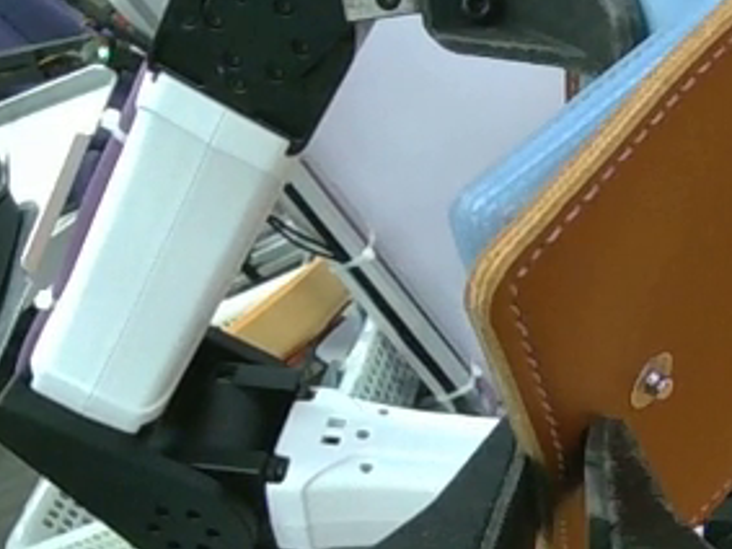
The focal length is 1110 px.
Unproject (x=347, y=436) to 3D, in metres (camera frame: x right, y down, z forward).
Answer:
(-0.006, 0.073, 0.514)

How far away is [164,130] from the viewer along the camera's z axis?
1.299 ft

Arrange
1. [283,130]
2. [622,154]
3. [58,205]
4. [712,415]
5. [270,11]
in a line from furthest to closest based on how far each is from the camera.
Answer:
[58,205], [283,130], [270,11], [712,415], [622,154]

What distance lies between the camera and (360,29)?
1.171 feet

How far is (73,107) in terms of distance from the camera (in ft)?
2.085

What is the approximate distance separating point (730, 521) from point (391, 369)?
444 millimetres

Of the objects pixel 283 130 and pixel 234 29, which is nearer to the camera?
pixel 234 29

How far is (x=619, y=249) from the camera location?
0.435ft

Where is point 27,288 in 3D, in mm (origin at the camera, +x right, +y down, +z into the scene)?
(-157, 7, 579)

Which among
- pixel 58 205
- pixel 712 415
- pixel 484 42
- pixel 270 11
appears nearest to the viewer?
pixel 712 415

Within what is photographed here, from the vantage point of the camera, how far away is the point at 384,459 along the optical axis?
0.502m

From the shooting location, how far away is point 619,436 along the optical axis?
0.425ft

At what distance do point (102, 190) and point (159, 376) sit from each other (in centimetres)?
7.6

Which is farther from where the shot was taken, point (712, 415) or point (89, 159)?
point (89, 159)

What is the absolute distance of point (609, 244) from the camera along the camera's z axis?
131 mm

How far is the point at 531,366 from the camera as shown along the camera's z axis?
12.9 cm

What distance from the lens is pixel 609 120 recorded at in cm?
12.9

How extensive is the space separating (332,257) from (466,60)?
0.575 ft

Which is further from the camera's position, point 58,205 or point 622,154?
point 58,205

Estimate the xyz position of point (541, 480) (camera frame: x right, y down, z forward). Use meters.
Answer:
(0.022, 0.025, 0.135)

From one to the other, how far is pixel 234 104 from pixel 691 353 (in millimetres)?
255

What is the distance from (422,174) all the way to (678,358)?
64.1cm

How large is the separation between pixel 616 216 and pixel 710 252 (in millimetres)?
22
